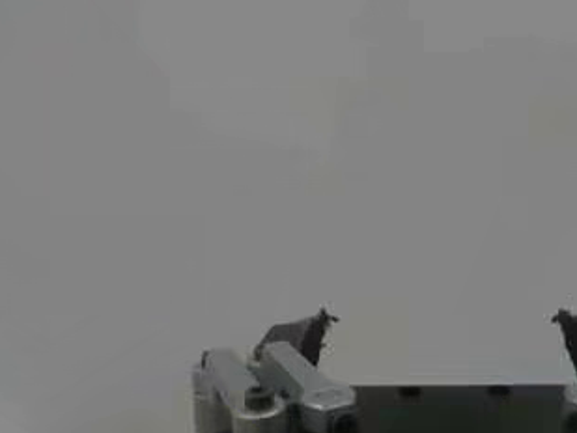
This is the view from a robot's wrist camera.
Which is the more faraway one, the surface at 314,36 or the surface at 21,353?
the surface at 21,353
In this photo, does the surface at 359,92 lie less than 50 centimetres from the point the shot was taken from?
no
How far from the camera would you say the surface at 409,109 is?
61.5 centimetres
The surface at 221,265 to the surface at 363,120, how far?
21.2 centimetres
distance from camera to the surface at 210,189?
66.7 centimetres
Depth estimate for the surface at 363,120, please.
62.7 centimetres
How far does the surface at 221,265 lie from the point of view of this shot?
67.2 centimetres
